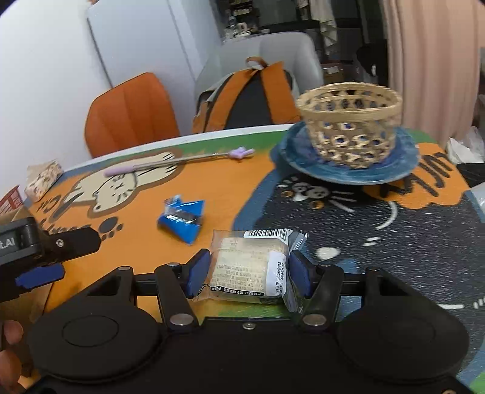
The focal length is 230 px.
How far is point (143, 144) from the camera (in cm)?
99.3
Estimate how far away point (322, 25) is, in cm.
167.9
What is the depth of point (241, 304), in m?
0.140
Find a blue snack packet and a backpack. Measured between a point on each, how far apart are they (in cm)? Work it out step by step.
Blue snack packet: at (182, 218), depth ≈ 21.1 cm
Backpack: at (248, 97), depth ≈ 59.5 cm
Offset in the image plane ≈ 31.3 cm
Depth offset = 59.5 - 21.1 = 38.4 cm
Total distance = √(offset in the image plane² + depth offset²) = √(31.3² + 38.4²) = 49.5 cm
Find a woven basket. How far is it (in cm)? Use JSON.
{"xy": [351, 119], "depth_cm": 16.8}
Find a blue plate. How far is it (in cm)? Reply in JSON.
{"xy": [297, 149], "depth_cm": 24.1}
